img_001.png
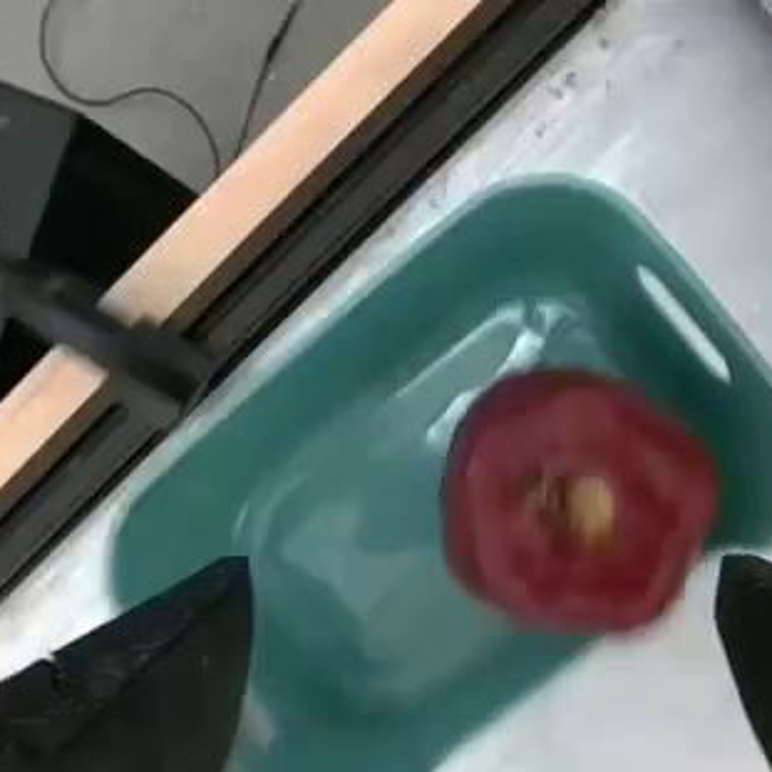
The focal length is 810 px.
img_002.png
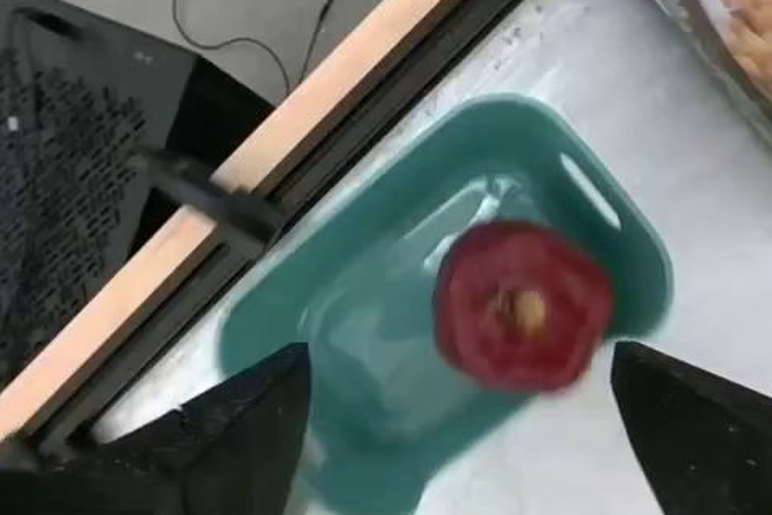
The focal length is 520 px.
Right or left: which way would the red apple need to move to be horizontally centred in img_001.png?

left

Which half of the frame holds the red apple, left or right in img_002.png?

right

